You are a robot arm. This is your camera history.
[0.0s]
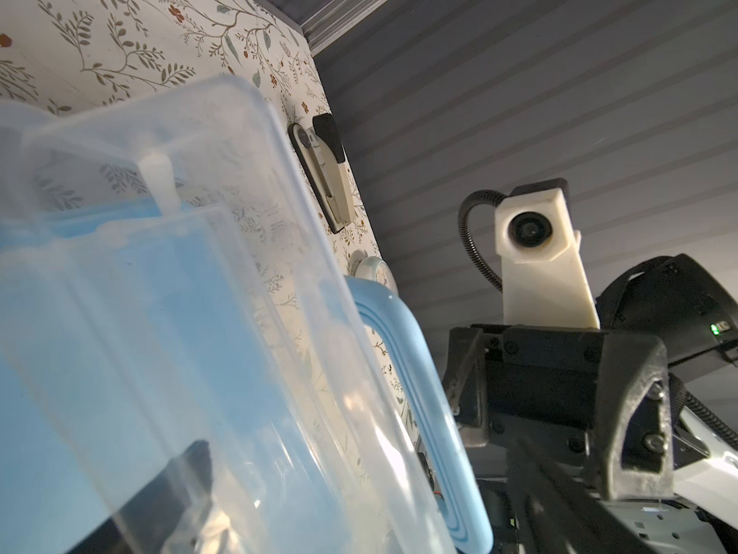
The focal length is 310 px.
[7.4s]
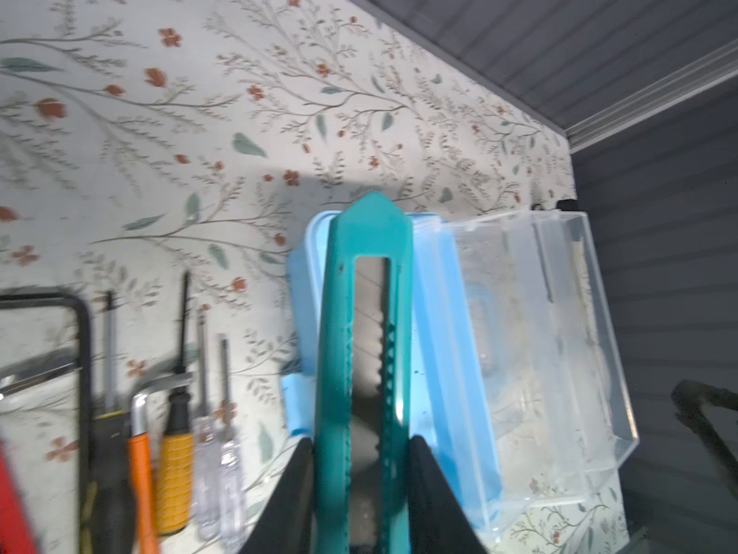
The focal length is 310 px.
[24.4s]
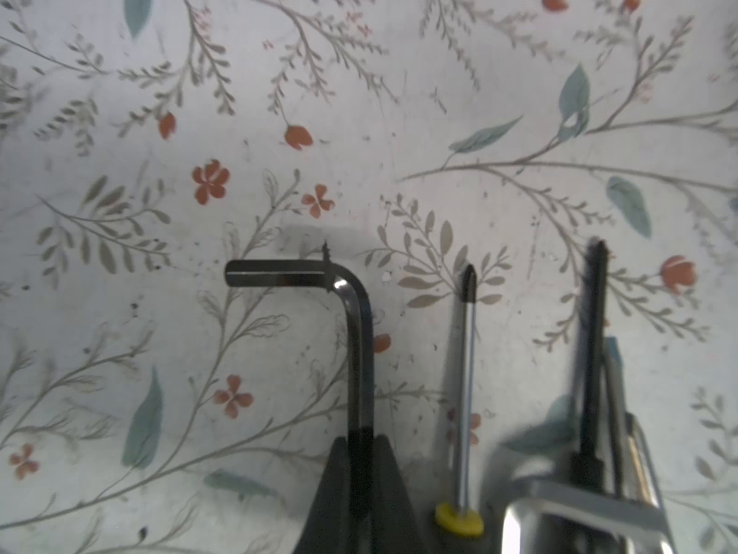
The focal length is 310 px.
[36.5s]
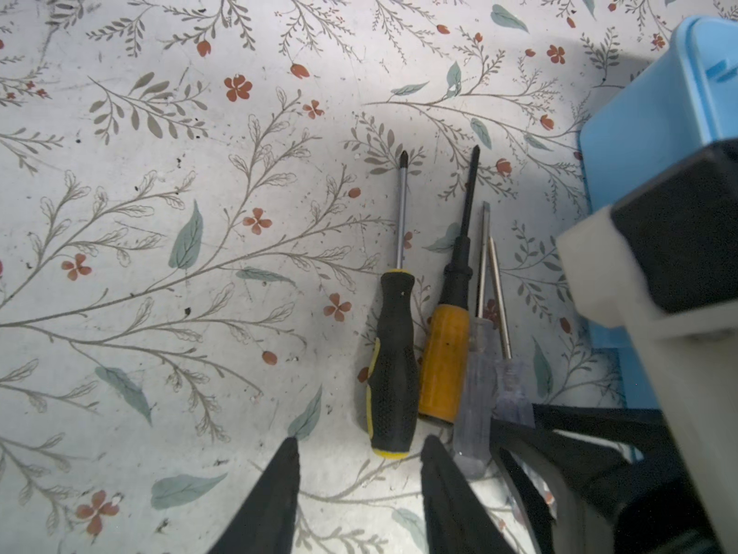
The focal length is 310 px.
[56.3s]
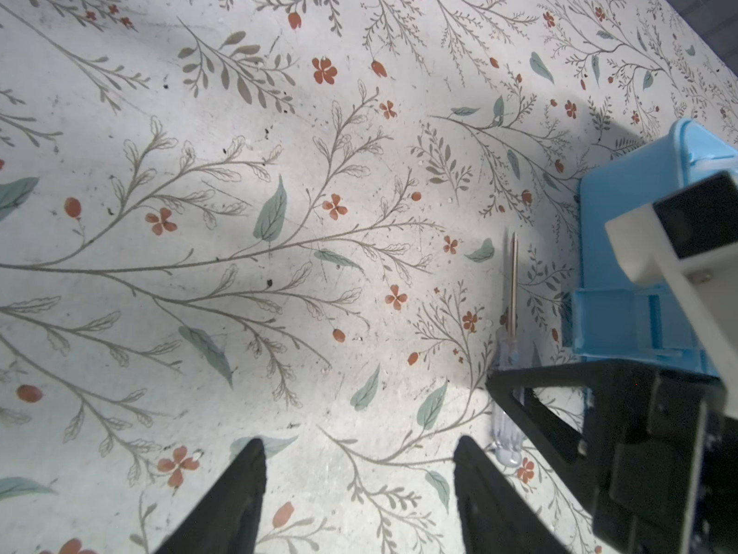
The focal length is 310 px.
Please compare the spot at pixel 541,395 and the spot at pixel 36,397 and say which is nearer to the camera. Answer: the spot at pixel 36,397
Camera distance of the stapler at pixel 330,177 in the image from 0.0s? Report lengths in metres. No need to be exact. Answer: 0.45 m
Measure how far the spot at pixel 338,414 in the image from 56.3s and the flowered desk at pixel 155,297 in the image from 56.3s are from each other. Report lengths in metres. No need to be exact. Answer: 0.11 m
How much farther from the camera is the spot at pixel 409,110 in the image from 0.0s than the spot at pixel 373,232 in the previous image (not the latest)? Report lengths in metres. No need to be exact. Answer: 0.43 m
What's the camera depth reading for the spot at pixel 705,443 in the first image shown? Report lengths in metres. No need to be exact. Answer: 0.26 m
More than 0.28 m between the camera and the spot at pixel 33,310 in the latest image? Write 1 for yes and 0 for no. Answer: 0
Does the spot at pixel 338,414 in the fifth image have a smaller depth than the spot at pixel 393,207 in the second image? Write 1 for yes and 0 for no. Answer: 0
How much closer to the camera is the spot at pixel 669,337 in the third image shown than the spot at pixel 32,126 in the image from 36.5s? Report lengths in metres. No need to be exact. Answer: 0.05 m
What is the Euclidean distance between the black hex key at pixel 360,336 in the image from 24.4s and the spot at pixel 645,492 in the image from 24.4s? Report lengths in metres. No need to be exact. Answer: 0.10 m
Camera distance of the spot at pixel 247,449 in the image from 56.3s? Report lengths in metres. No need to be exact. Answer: 0.09 m
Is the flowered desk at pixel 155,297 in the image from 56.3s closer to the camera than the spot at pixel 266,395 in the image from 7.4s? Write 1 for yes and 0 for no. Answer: 1
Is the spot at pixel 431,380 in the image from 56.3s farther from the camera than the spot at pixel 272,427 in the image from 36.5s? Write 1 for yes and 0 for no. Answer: 1
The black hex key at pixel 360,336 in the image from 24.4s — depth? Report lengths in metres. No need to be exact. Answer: 0.11 m
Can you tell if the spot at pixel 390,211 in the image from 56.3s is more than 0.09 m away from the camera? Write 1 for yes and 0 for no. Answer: 1
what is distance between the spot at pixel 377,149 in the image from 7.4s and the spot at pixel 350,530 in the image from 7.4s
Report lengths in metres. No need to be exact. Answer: 0.35 m
